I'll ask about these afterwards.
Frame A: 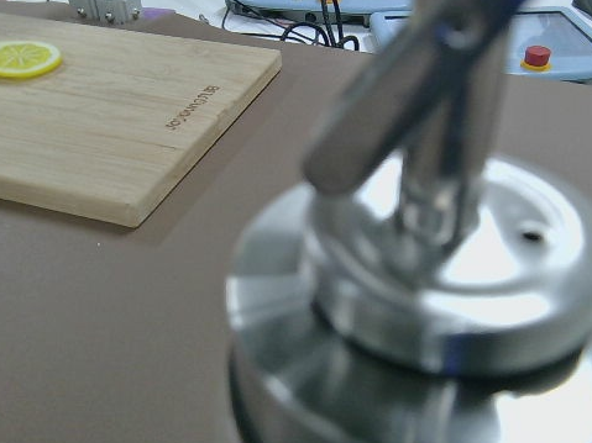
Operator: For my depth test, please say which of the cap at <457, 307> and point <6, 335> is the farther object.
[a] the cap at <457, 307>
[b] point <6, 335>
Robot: b
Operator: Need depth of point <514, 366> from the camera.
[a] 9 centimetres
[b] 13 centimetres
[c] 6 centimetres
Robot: b
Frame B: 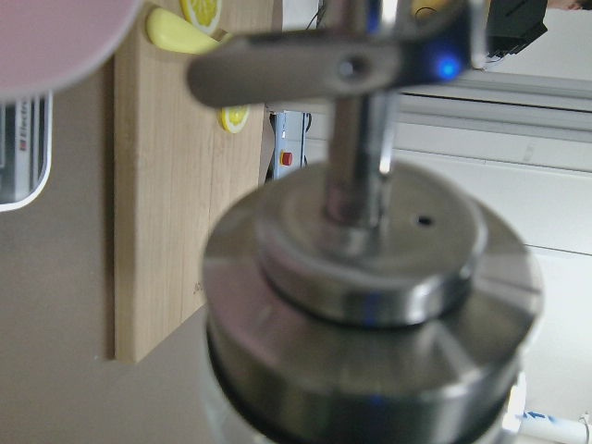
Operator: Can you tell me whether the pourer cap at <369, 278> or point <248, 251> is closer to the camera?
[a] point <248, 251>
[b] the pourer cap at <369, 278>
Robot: b
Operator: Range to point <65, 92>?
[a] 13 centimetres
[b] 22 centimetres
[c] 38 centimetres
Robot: b
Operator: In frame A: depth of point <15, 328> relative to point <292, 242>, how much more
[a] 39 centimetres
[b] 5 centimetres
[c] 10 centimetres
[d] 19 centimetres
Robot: c
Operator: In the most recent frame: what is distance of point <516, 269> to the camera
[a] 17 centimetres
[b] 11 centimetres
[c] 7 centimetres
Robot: b
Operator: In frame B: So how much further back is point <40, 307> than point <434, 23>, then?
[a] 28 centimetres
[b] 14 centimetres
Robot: b
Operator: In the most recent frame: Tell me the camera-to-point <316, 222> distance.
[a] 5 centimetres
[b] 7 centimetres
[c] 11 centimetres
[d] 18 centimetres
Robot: c
